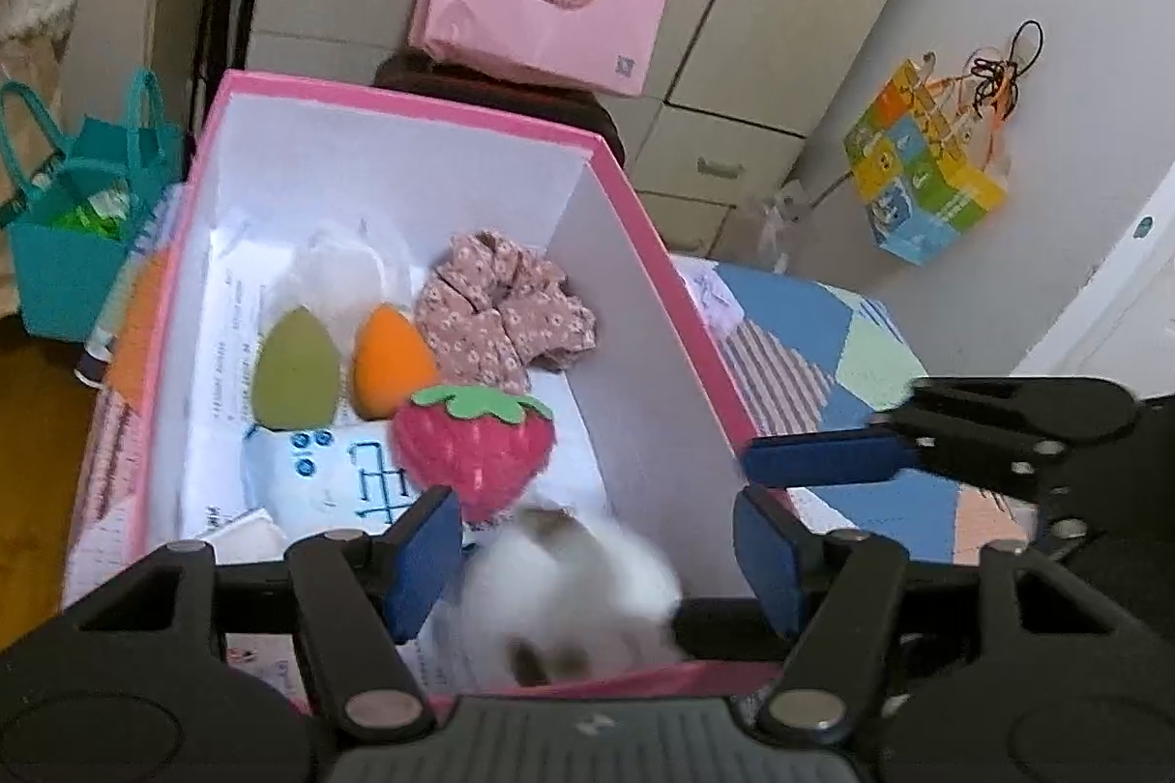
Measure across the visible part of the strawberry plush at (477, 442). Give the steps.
True size ≈ 5.8 cm
Opposite edges: (413, 392), (531, 485)
Apparent size = √((531 - 413)² + (485 - 392)²) = 150 px
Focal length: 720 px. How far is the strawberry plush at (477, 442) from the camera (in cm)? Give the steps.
Depth = focal length · true size / apparent size = 720 · 5.8 / 150 = 27.8 cm
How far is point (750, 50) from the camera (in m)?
1.143
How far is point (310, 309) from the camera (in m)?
0.302
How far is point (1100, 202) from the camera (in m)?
0.764
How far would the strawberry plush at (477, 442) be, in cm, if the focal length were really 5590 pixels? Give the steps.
Depth = focal length · true size / apparent size = 5590 · 5.8 / 150 = 216.1 cm
